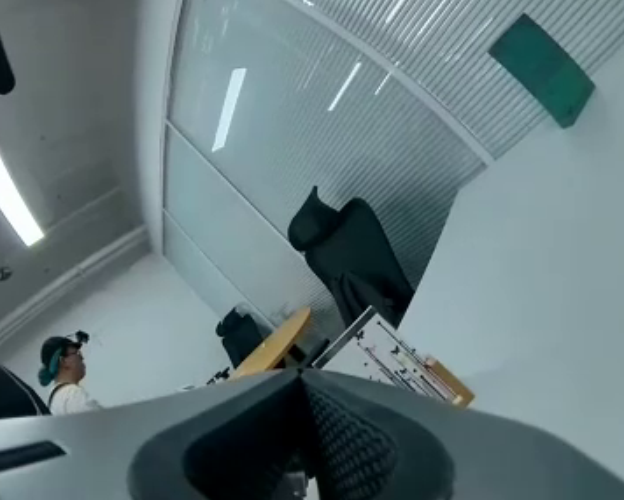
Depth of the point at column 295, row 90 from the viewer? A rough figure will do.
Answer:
1.03 meters
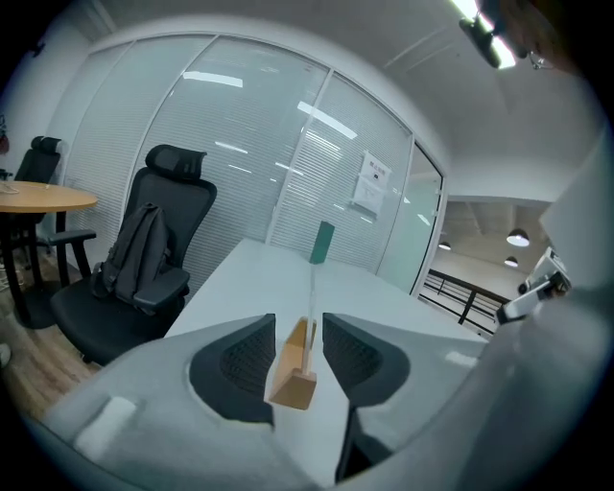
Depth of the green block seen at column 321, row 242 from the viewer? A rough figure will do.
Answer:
0.84 meters
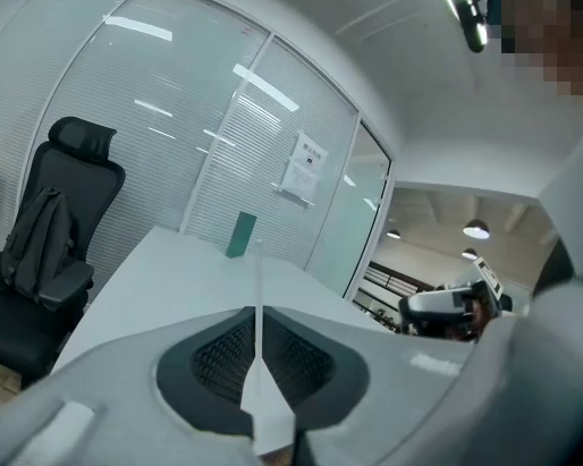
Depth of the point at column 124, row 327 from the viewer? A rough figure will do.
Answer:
0.19 meters
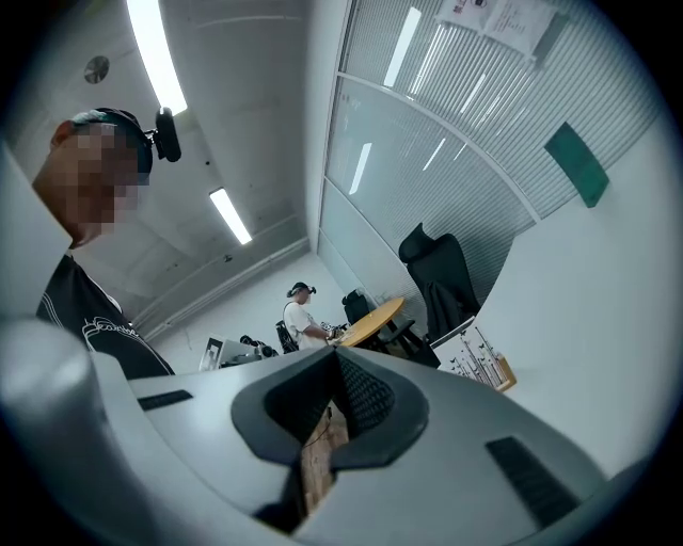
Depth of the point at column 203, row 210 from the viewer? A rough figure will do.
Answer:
2.34 meters
